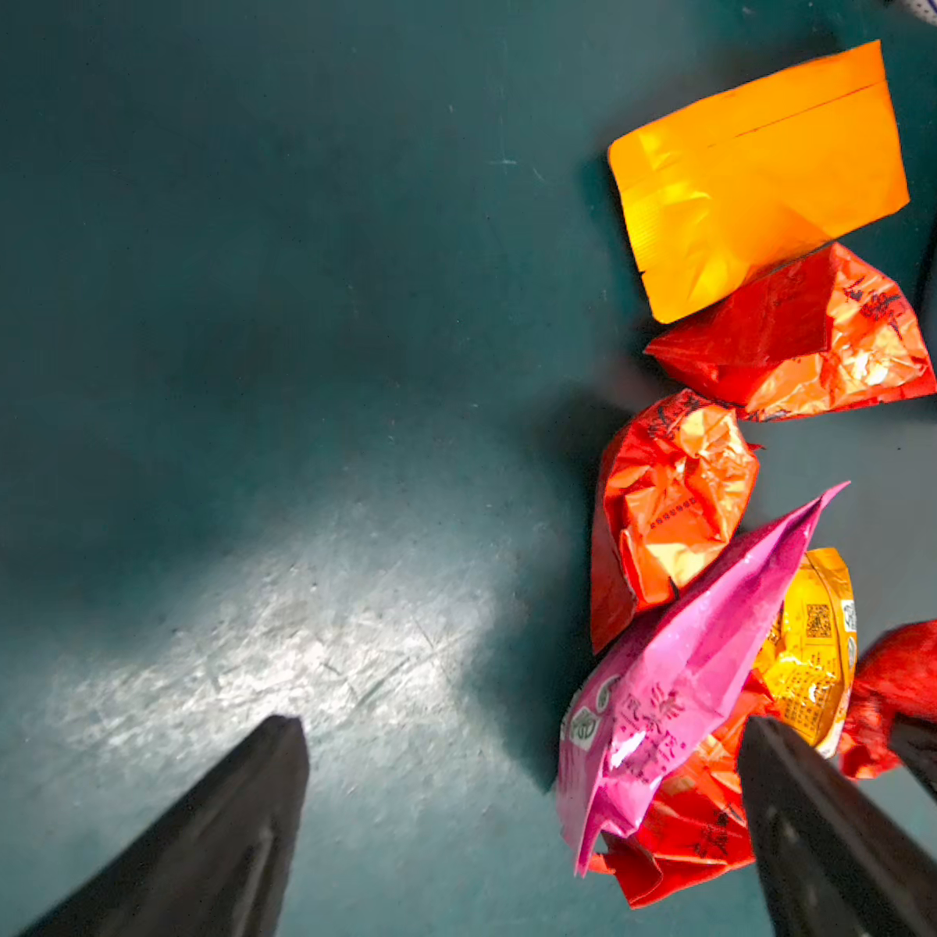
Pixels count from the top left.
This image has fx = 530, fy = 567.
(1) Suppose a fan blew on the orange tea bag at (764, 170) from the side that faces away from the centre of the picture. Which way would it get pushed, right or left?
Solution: left
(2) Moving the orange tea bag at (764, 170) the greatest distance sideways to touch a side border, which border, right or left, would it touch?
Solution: left
